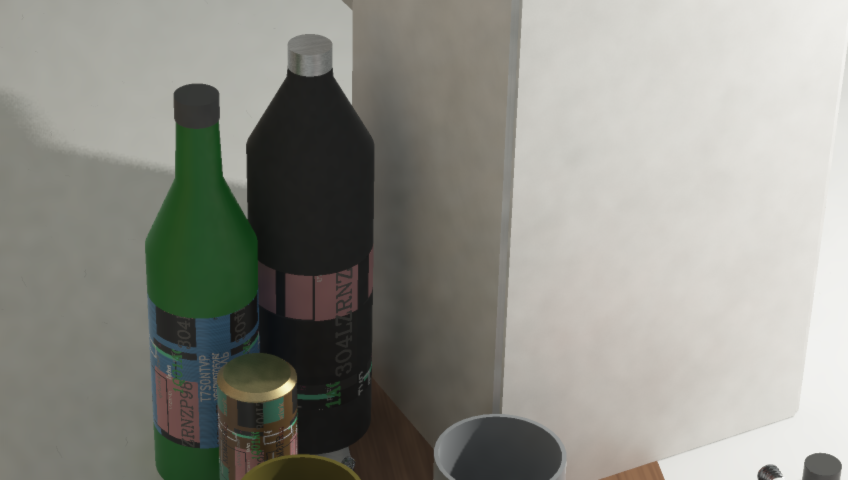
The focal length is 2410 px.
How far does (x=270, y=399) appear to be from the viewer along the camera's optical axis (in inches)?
62.09

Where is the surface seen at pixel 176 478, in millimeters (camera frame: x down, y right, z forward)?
(168, -175, 1700)

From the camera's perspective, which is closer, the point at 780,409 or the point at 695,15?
the point at 695,15

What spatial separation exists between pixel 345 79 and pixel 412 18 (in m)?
0.607

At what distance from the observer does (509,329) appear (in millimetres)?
1604

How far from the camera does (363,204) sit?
164.6 cm

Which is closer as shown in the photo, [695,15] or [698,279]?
[695,15]

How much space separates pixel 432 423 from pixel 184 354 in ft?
0.669

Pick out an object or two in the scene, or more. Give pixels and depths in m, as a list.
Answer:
- bottle [316,245]: 1.640 m

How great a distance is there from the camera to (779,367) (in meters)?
1.755

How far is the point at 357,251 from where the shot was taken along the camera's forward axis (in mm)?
1661

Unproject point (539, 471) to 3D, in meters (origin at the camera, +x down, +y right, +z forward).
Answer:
(0.156, 0.078, 1.624)

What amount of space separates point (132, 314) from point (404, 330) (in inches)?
10.08

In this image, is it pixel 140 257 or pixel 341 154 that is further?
pixel 140 257

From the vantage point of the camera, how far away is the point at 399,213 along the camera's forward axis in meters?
1.699

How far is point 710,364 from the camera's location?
171.7 centimetres

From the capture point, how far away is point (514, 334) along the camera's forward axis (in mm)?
1608

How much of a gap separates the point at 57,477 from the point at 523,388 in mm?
343
